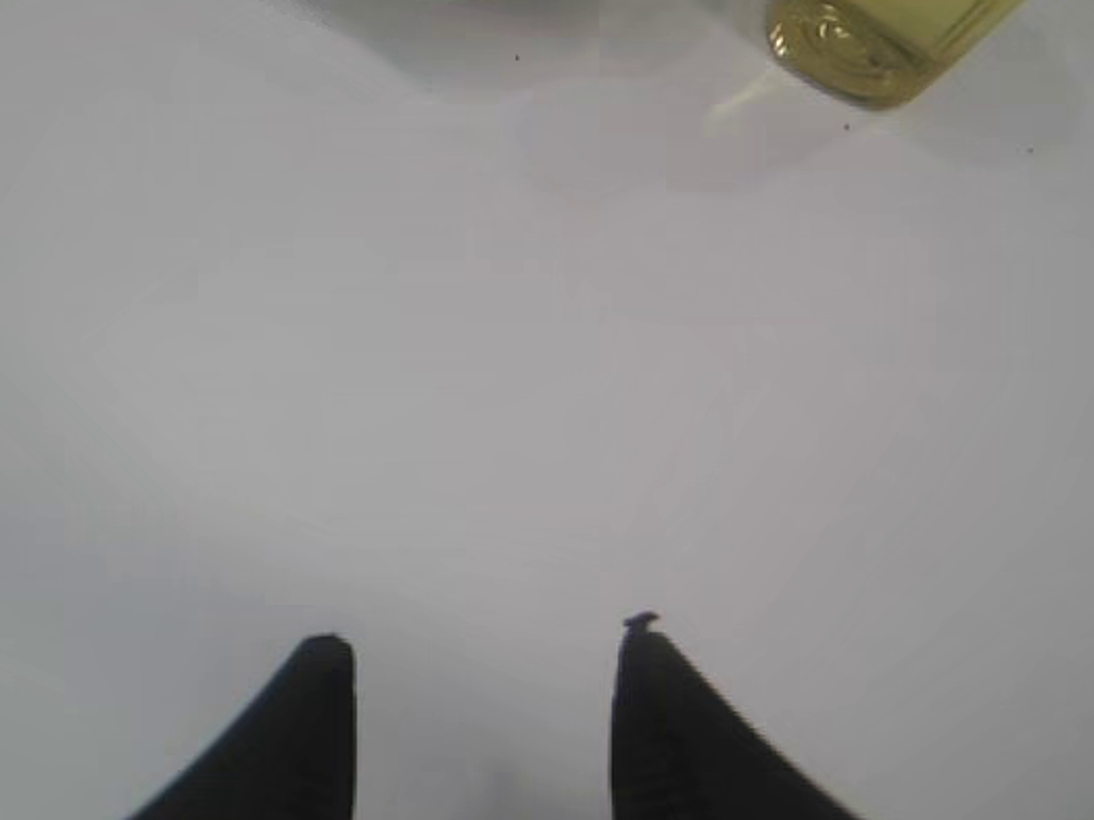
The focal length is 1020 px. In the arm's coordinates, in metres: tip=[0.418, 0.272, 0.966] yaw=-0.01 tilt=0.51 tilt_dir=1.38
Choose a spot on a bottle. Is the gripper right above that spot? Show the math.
Bottle: pixel (871, 34)
Spot straight below the gripper: (413, 623)
Offset right in the image ≈ 0.143 m
Offset up in the image ≈ 0.187 m
Image right, in the arm's axes = (cos(yaw), sin(yaw)) = (cos(-0.01), sin(-0.01)) = (1.000, -0.010)
Image up, in the arm's axes = (-sin(yaw), cos(yaw)) = (0.010, 1.000)
Move = offset right · image right + offset up · image up = 0.143 · (1.000, -0.010) + 0.187 · (0.010, 1.000) = (0.145, 0.186) m
Goal = tip + move = (0.418, 0.272) + (0.145, 0.186) = (0.563, 0.458) m
Distance to move = √(0.145² + 0.186²) = 0.236 m
Lined up (within 0.02 m)? 0.236 ≥ 0.02, so no
